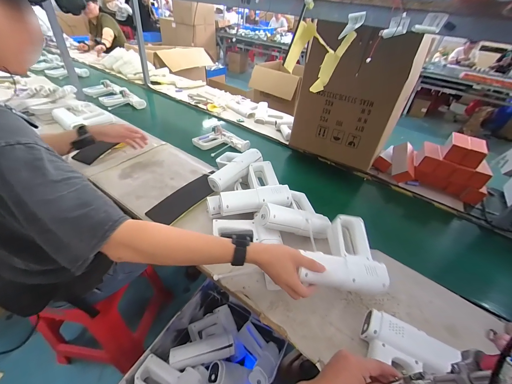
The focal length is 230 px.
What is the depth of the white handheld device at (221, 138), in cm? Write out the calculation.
Opposite edges: (191, 139), (249, 142)
Actual span ~ 26.7 cm
Apparent span = sqrt((249 - 191)**2 + (142 - 139)**2) = 58 px
Depth = focal length * actual span / apparent span = 230 * 26.7 / 58 = 105.9 cm
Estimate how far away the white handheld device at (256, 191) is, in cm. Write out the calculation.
Opposite edges: (219, 204), (291, 192)
Actual span ~ 22.5 cm
Apparent span = sqrt((291 - 219)**2 + (204 - 192)**2) = 73 px
Depth = focal length * actual span / apparent span = 230 * 22.5 / 73 = 70.9 cm
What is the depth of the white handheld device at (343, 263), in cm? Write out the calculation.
Opposite edges: (299, 276), (389, 276)
Actual span ~ 21.0 cm
Apparent span = 389 - 299 = 90 px
Depth = focal length * actual span / apparent span = 230 * 21.0 / 90 = 53.7 cm
